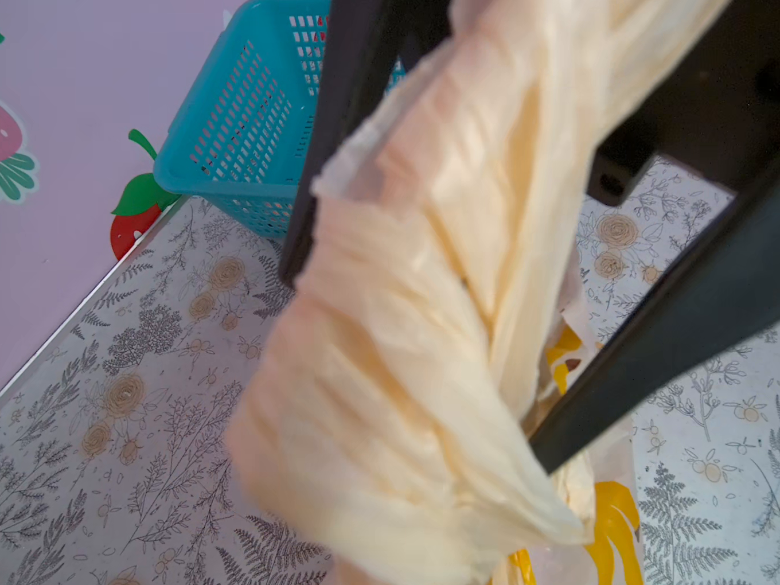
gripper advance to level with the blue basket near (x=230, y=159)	38.3 cm
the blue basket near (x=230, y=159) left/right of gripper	Left
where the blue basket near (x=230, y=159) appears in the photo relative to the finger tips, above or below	Above
